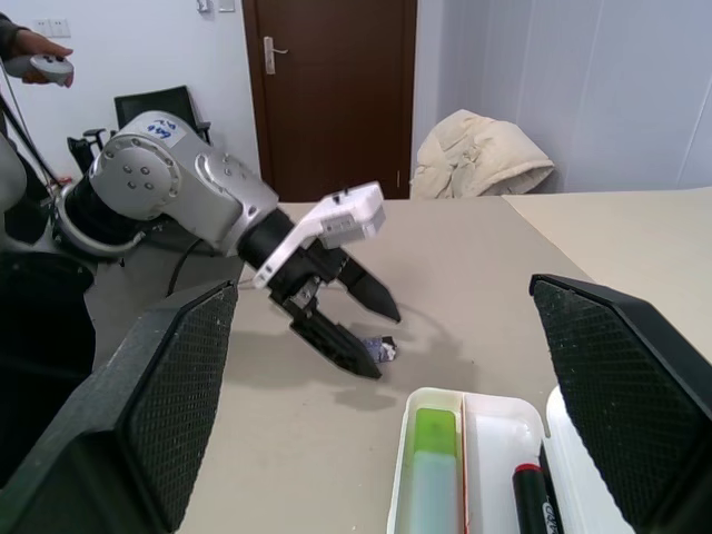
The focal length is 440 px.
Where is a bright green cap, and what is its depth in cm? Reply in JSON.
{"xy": [436, 434], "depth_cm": 27.0}
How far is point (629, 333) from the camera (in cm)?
7.0
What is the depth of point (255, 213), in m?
0.30
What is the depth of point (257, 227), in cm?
30.7
